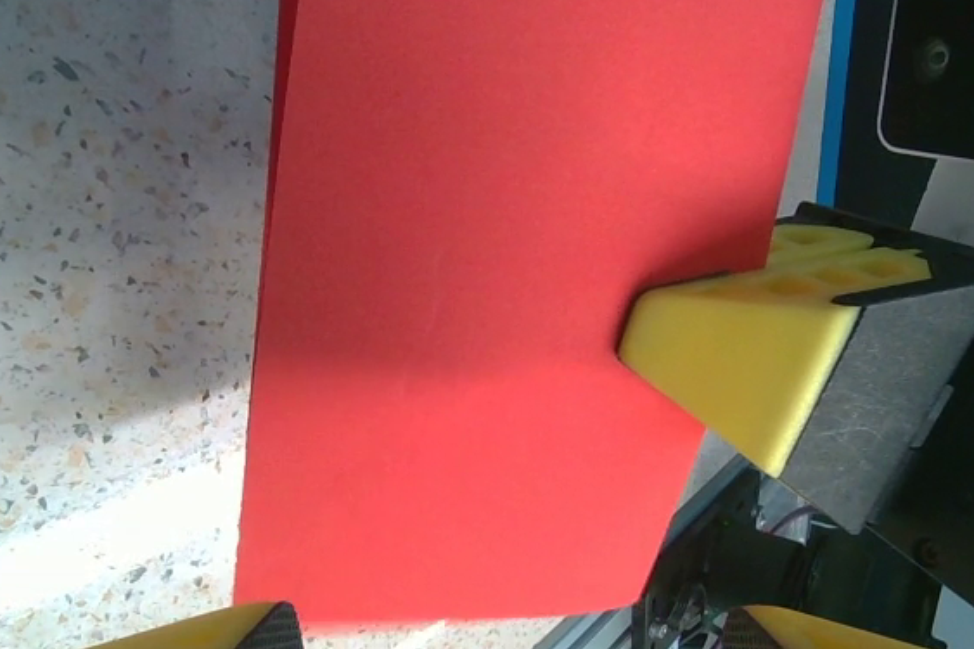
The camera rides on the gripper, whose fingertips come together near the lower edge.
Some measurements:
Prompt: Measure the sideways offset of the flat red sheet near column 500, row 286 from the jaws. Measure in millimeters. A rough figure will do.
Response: Left by 2 mm.

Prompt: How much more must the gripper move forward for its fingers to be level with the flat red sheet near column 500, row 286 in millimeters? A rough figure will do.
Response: 47 mm.

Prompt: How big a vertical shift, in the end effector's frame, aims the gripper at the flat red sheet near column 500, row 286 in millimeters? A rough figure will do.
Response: Up by 35 mm.

